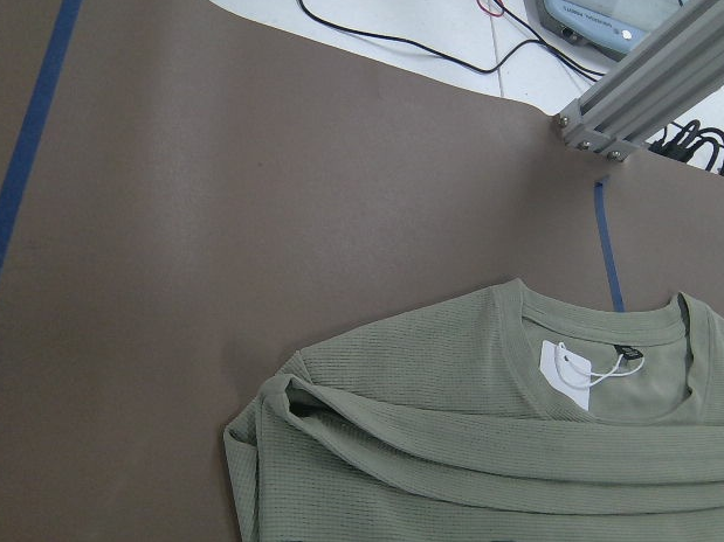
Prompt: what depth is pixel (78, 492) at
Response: Close to 23.0 cm.

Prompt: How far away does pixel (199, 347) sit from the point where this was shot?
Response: Depth: 27.5 cm.

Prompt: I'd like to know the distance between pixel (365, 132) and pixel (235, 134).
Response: Roughly 9.2 cm.

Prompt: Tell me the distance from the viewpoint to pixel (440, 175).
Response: Pixel (440, 175) sits about 38.9 cm away.

